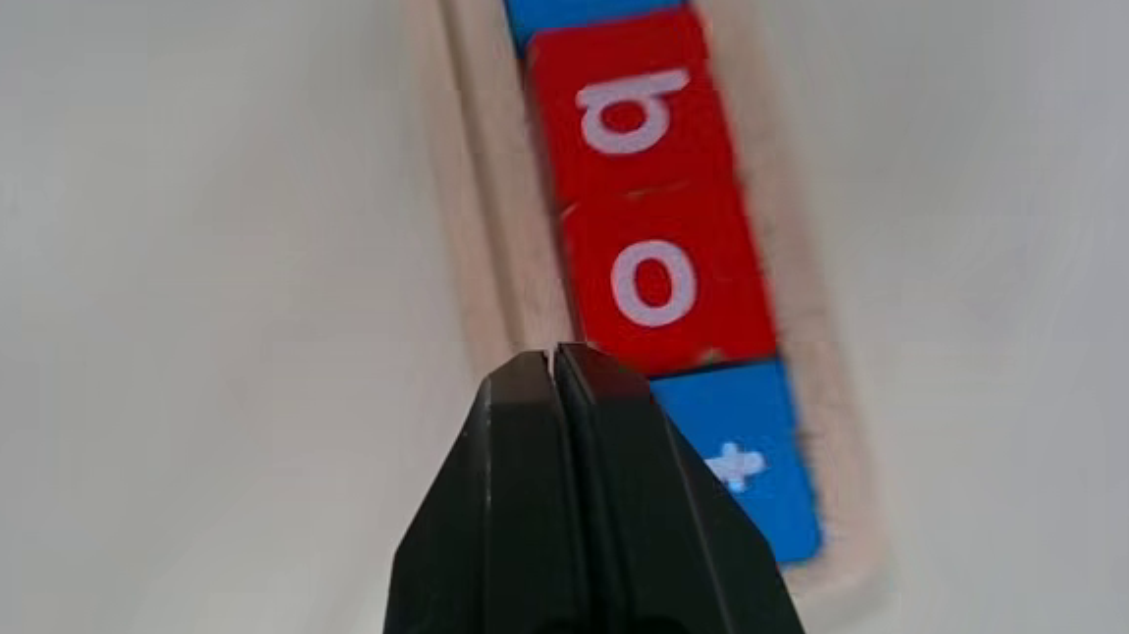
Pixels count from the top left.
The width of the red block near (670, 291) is 0.029 metres.
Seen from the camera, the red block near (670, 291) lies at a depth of 0.121 metres.
